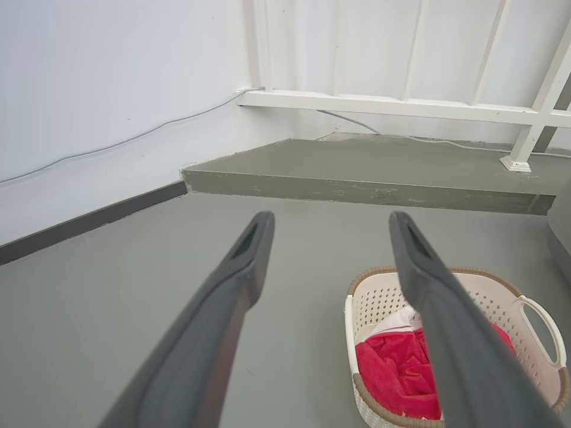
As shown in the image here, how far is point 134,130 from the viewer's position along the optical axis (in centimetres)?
72.3

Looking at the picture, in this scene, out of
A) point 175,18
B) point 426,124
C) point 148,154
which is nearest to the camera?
point 175,18

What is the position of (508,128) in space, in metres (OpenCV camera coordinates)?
(0.791, -0.306, 0.915)

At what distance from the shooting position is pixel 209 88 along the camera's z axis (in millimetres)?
759

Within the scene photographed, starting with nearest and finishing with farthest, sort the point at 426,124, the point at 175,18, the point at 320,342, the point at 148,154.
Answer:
the point at 320,342
the point at 175,18
the point at 148,154
the point at 426,124

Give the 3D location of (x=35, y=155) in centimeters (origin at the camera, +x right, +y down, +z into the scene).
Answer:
(-52.3, -12.3, 64.3)

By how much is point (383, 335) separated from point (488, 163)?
703 millimetres

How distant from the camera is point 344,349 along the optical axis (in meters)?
0.508

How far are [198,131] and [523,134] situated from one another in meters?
0.934

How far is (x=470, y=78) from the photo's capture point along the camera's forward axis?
32.08 inches

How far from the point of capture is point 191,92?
743 mm

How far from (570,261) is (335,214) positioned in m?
0.526

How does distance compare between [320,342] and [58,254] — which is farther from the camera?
[58,254]

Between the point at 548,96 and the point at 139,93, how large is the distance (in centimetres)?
103.5

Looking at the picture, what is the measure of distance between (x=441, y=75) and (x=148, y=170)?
896 millimetres

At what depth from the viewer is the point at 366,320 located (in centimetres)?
48.3

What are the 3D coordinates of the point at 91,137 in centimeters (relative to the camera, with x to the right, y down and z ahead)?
(-43.3, -17.2, 68.3)

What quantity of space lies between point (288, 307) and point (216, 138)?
1.726ft

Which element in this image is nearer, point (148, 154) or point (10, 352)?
point (10, 352)

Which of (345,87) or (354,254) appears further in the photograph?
(345,87)

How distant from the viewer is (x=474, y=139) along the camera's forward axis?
3.193 ft

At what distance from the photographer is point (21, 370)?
0.521 m

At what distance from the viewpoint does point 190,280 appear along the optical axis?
0.647 metres
